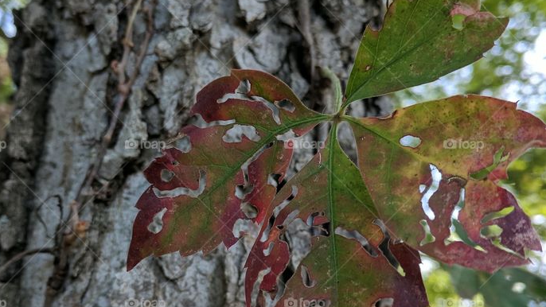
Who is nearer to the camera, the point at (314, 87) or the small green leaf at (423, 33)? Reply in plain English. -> Of the point at (314, 87) and the small green leaf at (423, 33), nearest the camera position is the small green leaf at (423, 33).
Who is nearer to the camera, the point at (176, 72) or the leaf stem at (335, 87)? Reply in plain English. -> Of the point at (176, 72) and the leaf stem at (335, 87), nearest the camera position is the leaf stem at (335, 87).
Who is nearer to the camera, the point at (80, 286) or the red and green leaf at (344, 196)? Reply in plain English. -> Of the point at (80, 286) and the red and green leaf at (344, 196), nearest the camera position is the red and green leaf at (344, 196).
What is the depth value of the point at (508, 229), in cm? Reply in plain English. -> The distance from the camera to the point at (508, 229) is 20.0 centimetres.
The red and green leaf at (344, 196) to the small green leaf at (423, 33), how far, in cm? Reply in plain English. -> The distance of the red and green leaf at (344, 196) from the small green leaf at (423, 33) is about 6.3 centimetres.
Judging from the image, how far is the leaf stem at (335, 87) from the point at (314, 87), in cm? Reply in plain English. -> The vector from the leaf stem at (335, 87) to the point at (314, 87) has a length of 6.0 centimetres.
